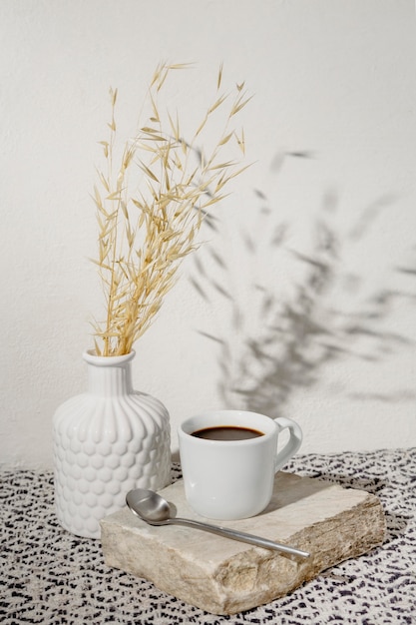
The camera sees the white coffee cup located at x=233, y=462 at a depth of 849 millimetres.
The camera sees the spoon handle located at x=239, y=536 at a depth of 826 millimetres.
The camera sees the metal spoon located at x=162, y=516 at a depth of 866 millimetres.
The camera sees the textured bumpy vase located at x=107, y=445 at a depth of 910 millimetres.
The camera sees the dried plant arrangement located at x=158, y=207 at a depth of 1004 millimetres.
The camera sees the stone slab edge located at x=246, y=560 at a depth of 809 millimetres.
